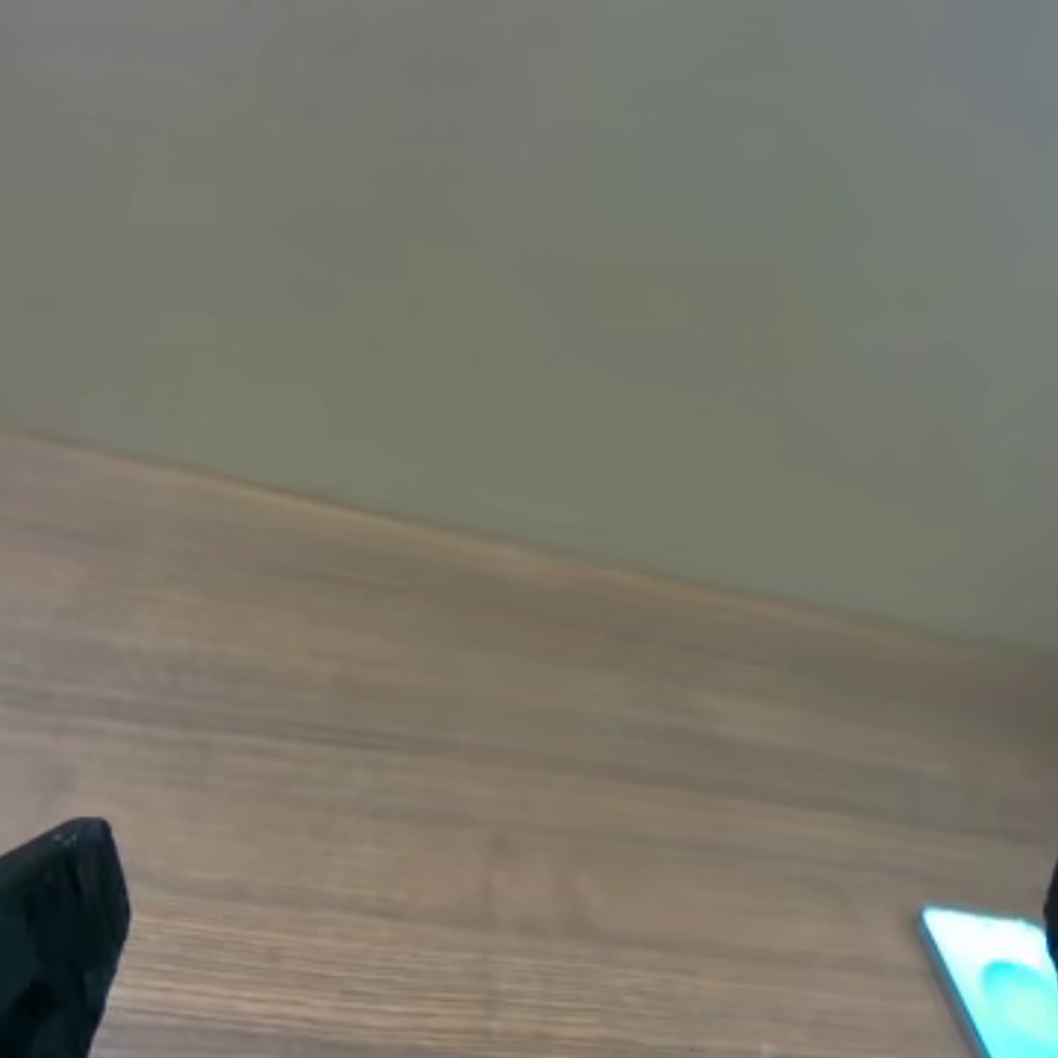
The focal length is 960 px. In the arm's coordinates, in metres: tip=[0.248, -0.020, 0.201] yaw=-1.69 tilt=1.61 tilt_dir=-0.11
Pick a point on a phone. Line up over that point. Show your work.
Phone: pixel (988, 950)
Where the gripper would land: below the picture
Offset right in the picture ≈ 0.252 m
Offset up in the picture ≈ 0.240 m
Picture right, in the arm's axes = (cos(yaw), sin(yaw)) = (cos(-1.69), sin(-1.69)) = (-0.119, -0.993)
Picture up, in the arm's axes = (-sin(yaw), cos(yaw)) = (0.993, -0.119)
Move = offset right × picture right + offset up × picture up = 0.252 × (-0.119, -0.993) + 0.240 × (0.993, -0.119) = (0.208, -0.279) m
Target = tip + move = (0.248, -0.020) + (0.208, -0.279) = (0.456, -0.299) m
Length of the move = √(0.208² + (-0.279)²) = 0.348 m
Lined up before the move (within 0.02 m)? 0.348 ≥ 0.02, so no
